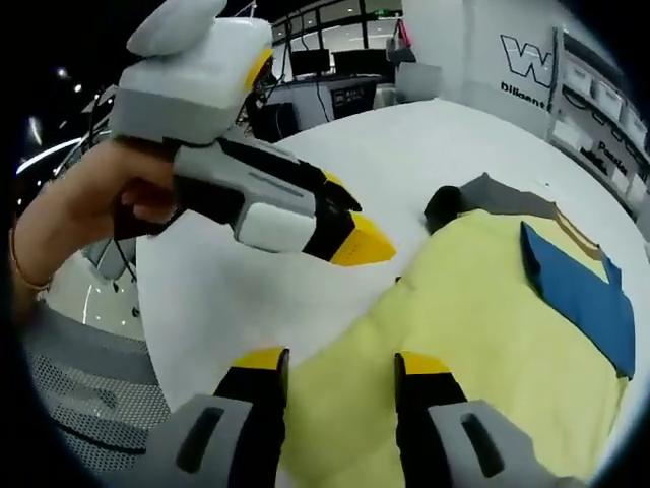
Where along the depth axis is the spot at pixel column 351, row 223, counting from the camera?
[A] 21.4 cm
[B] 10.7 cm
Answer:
[B]
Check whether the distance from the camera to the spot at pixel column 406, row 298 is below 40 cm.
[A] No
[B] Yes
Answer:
[B]
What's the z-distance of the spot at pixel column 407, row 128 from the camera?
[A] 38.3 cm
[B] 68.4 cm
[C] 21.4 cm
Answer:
[A]
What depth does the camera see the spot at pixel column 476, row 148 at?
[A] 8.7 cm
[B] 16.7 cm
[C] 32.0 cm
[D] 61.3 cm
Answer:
[C]
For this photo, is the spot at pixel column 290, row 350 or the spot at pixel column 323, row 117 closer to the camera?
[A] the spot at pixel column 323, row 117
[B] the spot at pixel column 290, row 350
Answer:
[B]
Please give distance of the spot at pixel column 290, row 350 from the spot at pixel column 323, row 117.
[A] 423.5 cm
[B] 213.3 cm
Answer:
[B]
